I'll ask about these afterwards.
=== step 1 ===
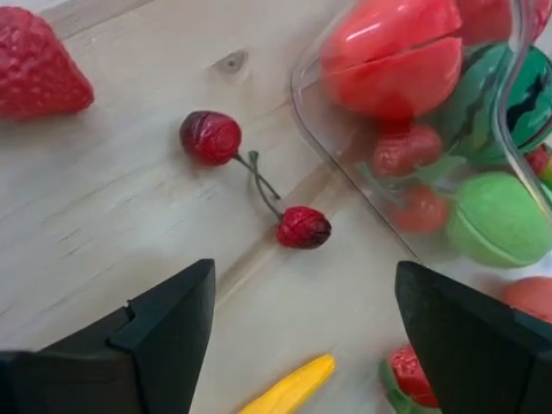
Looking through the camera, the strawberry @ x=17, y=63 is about 102 mm away.
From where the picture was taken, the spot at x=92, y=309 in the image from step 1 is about 128 mm away.
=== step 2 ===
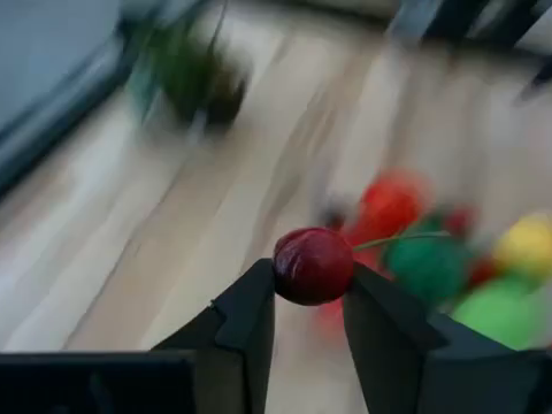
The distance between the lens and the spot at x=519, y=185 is 383 mm.
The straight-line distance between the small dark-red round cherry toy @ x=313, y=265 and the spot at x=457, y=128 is 410 mm.
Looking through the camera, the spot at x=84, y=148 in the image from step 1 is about 132 mm away.
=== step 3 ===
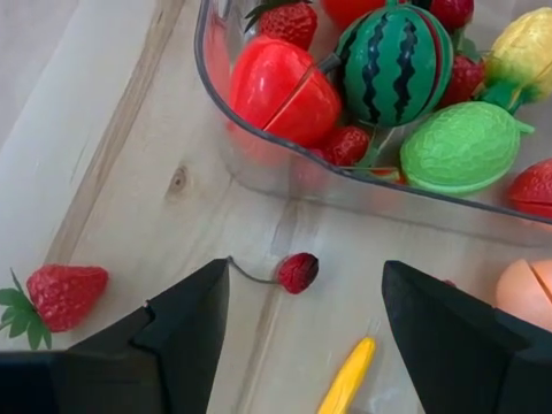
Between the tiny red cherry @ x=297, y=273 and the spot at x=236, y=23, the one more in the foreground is the tiny red cherry @ x=297, y=273.
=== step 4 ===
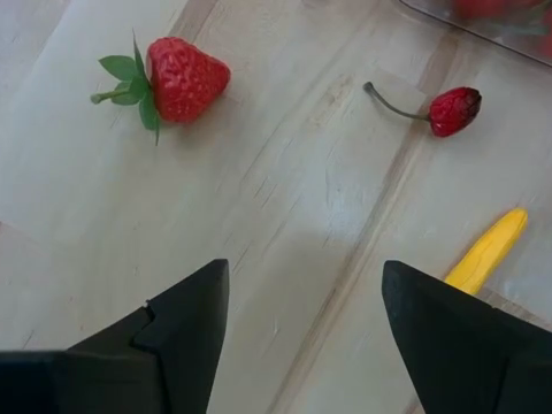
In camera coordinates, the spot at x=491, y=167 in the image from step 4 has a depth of 174 mm.
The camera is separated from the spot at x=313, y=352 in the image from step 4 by 166 mm.
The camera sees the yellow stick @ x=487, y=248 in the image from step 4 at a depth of 164 mm.
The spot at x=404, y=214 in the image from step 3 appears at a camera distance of 228 mm.
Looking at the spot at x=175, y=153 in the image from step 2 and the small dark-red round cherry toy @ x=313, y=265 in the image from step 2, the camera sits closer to the small dark-red round cherry toy @ x=313, y=265 in the image from step 2.
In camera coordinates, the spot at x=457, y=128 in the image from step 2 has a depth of 433 mm.
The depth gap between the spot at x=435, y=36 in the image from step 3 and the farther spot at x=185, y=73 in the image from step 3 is 43 mm.
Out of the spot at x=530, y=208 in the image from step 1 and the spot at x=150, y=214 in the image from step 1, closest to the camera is the spot at x=150, y=214 in the image from step 1.
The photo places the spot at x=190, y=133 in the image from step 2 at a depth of 404 mm.
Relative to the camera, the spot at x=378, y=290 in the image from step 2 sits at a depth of 83 mm.
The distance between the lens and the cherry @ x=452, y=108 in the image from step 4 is 157 mm.
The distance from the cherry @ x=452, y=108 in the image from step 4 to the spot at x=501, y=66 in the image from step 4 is 44 mm.
